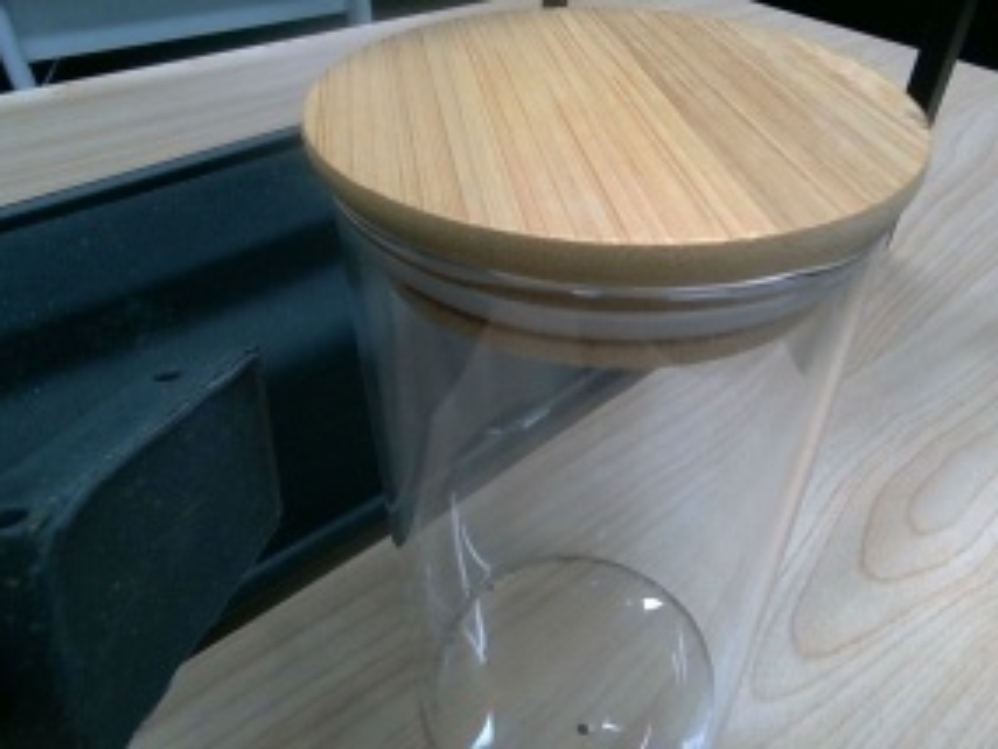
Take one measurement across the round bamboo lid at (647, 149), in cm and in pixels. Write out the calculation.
Actual size ≈ 6.0 cm
Edges: (305, 131), (923, 165)
Size in the image = √((923 - 305)² + (165 - 131)²) = 619 px
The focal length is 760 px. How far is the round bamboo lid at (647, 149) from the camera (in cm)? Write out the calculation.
Distance = focal length × actual size / size in the image = 760 × 6.0 / 619 = 7.4 cm
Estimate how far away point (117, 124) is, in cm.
37.4
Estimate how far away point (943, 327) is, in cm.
26.7
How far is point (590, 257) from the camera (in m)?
0.061
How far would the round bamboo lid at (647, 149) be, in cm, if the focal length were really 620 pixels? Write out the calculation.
Distance = focal length × actual size / size in the image = 620 × 6.0 / 619 = 6.0 cm
